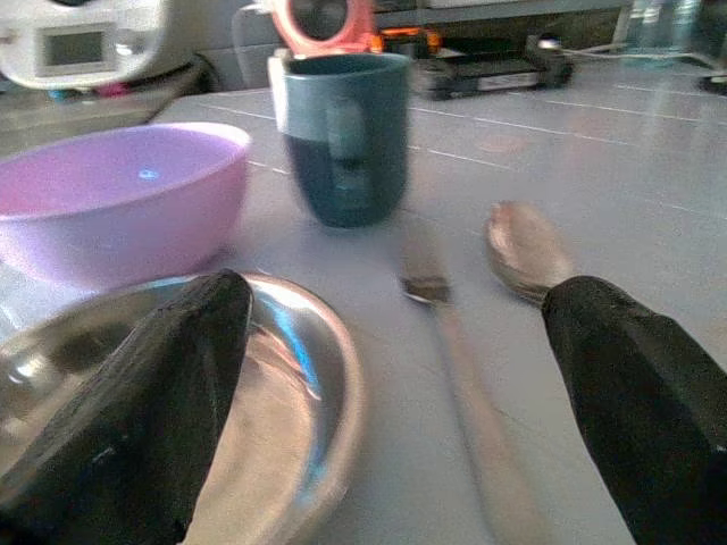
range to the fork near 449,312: 21 cm
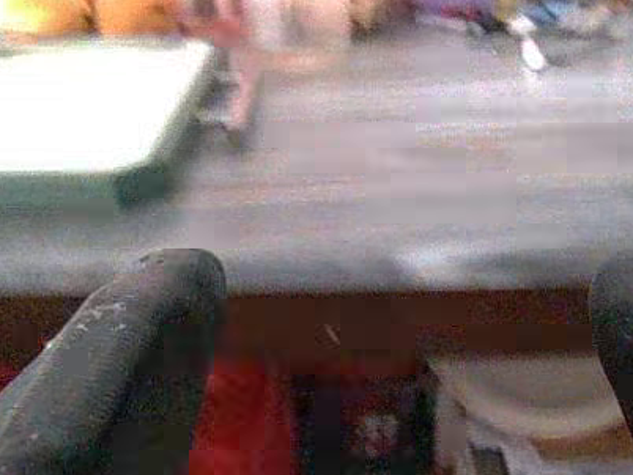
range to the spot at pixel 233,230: 29 cm
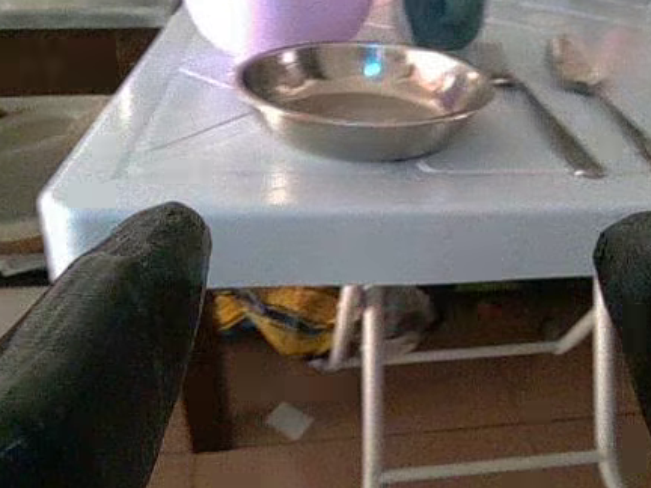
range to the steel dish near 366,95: 36 cm
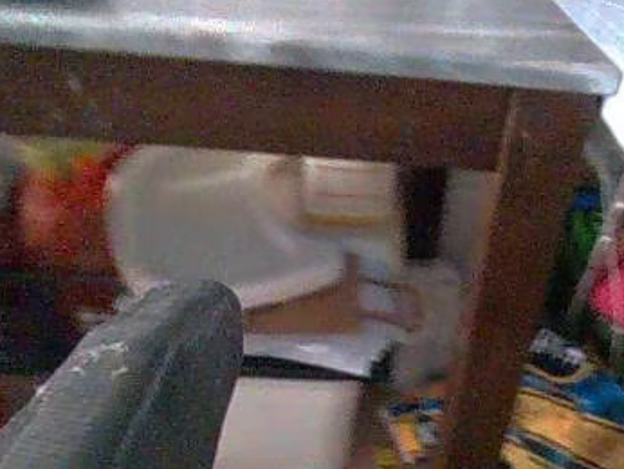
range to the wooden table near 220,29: 50 cm
